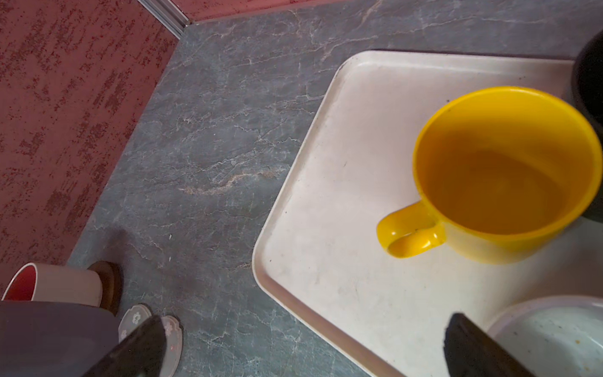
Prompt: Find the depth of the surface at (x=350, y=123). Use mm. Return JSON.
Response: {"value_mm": 316}

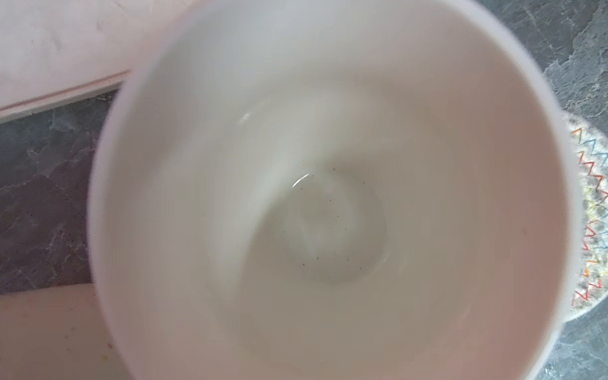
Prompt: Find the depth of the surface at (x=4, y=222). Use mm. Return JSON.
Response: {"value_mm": 197}

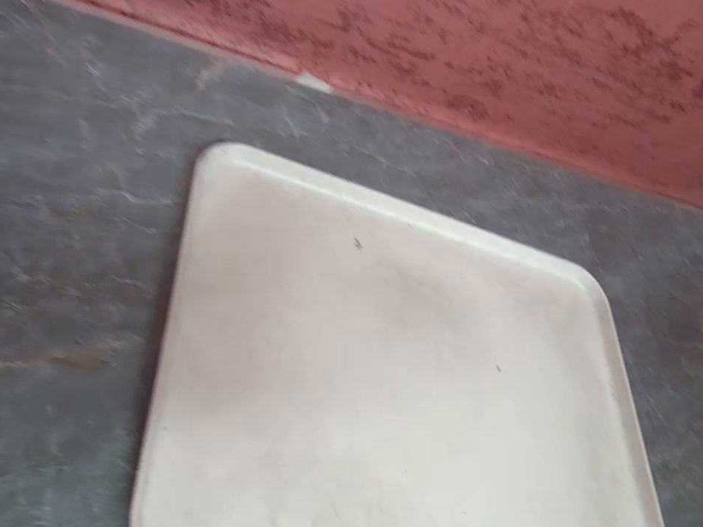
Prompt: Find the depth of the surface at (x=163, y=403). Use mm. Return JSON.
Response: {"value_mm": 262}

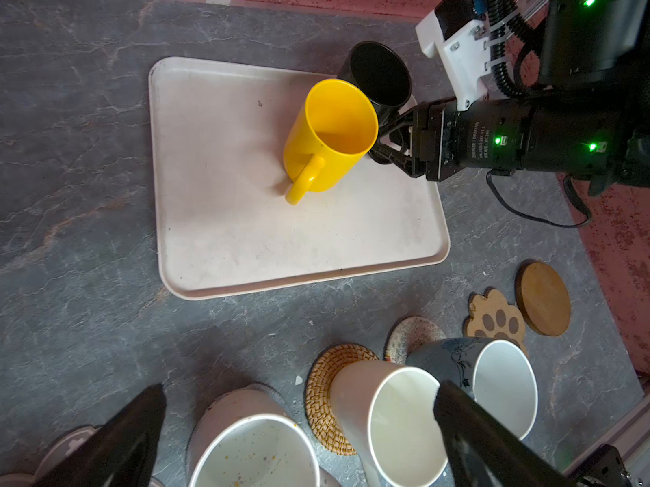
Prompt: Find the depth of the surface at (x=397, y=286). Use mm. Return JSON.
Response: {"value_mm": 381}

